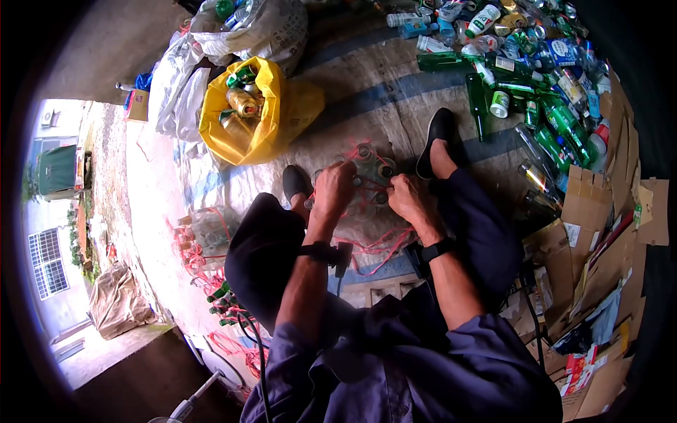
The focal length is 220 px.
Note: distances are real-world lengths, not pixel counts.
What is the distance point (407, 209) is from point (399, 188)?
0.152 ft

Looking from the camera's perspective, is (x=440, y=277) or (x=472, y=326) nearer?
(x=472, y=326)

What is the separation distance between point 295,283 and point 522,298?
2.407ft

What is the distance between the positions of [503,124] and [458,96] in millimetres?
207

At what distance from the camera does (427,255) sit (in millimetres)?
364

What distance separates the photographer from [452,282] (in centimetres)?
31.5

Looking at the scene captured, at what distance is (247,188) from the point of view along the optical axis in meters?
0.841

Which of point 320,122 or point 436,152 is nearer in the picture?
point 436,152

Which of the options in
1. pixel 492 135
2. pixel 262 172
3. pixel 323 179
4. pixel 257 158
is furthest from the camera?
pixel 262 172

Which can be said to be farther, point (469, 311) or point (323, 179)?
point (323, 179)

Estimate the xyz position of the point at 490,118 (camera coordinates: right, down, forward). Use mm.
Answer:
(498, -337, 622)

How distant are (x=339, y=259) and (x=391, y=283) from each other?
1.375 feet

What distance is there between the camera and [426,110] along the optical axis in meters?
0.679

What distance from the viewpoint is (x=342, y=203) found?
1.397 ft

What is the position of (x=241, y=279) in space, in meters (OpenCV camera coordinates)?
(-0.191, 0.116, 0.325)

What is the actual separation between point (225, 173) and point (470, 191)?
94.2cm

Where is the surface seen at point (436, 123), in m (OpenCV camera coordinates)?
(0.269, -0.284, 0.625)

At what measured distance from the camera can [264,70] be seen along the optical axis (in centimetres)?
53.6

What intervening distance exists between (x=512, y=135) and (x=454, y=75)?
1.030ft

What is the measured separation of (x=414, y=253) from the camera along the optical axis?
1.255ft

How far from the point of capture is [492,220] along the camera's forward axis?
1.116 feet

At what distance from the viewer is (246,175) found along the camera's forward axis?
83.8 centimetres

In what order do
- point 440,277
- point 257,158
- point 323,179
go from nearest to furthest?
point 440,277
point 323,179
point 257,158
